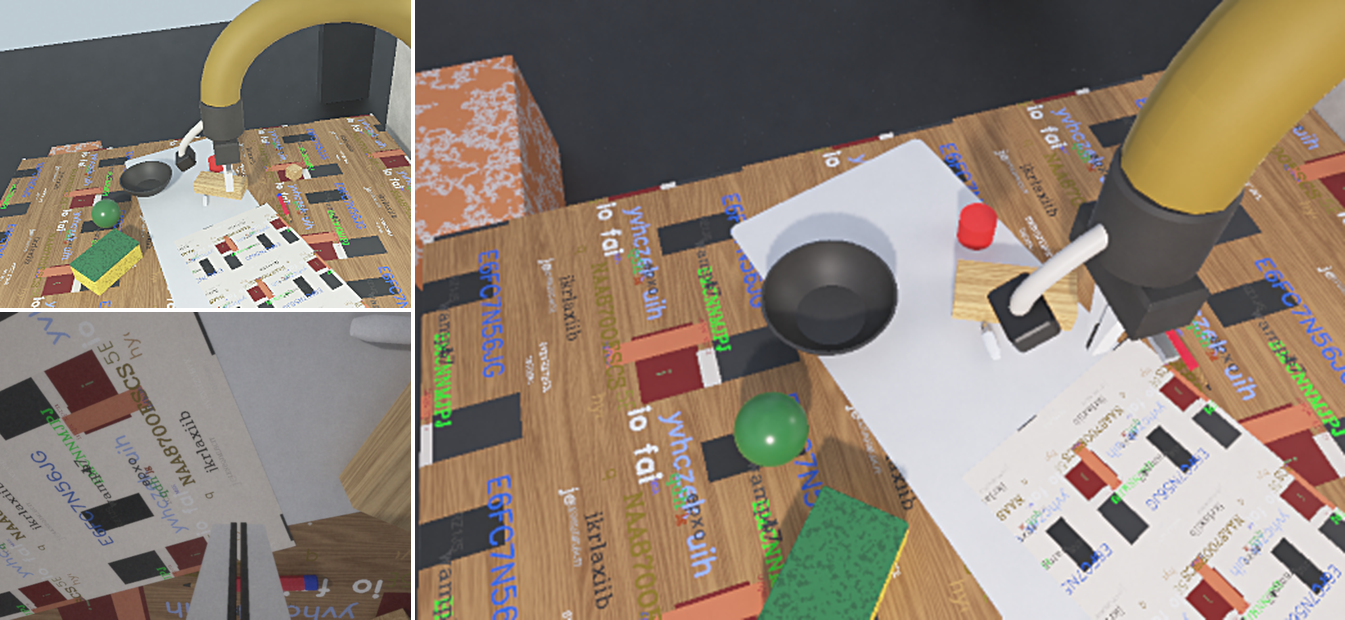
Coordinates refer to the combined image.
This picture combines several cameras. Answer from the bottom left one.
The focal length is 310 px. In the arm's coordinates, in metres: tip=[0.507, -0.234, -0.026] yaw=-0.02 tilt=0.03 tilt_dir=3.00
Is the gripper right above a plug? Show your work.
Plug: pixel (392, 329)
Spot straight below the gripper: (243, 435)
Offset right in the picture ≈ 0.058 m
Offset up in the picture ≈ 0.052 m
Picture right, in the arm's axes = (cos(yaw), sin(yaw)) = (cos(-0.02), sin(-0.02)) = (1.000, -0.020)
Picture up, in the arm's axes = (-sin(yaw), cos(yaw)) = (0.020, 1.000)
Move = offset right * picture right + offset up * picture up = 0.058 * (1.000, -0.020) + 0.052 * (0.020, 1.000) = (0.059, 0.051) m
Goal = tip + move = (0.507, -0.234) + (0.059, 0.051) = (0.566, -0.183) m
Distance to move = sqrt(0.059^2 + 0.051^2) = 0.078 m
Lined up (within 0.02 m)? 0.078 >= 0.02, so no
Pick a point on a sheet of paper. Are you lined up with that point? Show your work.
Sheet of paper: pixel (83, 445)
Spot straight below the gripper: (243, 435)
Offset right in the picture ≈ -0.084 m
Offset up in the picture ≈ -0.008 m
Picture right, in the arm's axes = (cos(yaw), sin(yaw)) = (cos(-0.02), sin(-0.02)) = (1.000, -0.020)
Picture up, in the arm's axes = (-sin(yaw), cos(yaw)) = (0.020, 1.000)
Move = offset right * picture right + offset up * picture up = -0.084 * (1.000, -0.020) + (-0.008) * (0.020, 1.000) = (-0.084, -0.006) m
Goal = tip + move = (0.507, -0.234) + (-0.084, -0.006) = (0.423, -0.240) m
Distance to move = sqrt((-0.084)^2 + (-0.006)^2) = 0.084 m
Lined up (within 0.02 m)? 0.084 >= 0.02, so no
